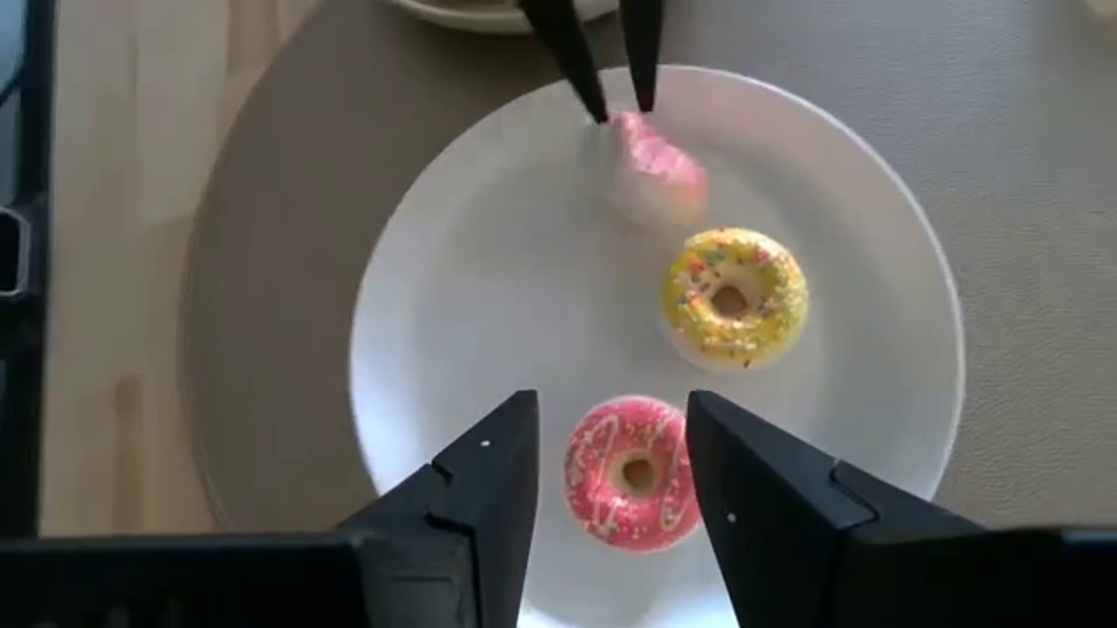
the tiny yellow donut near x=735, y=285 - width - 0.044m.
line length the tiny yellow donut near x=735, y=285 to the small pink donut near x=630, y=480 - 0.069m.
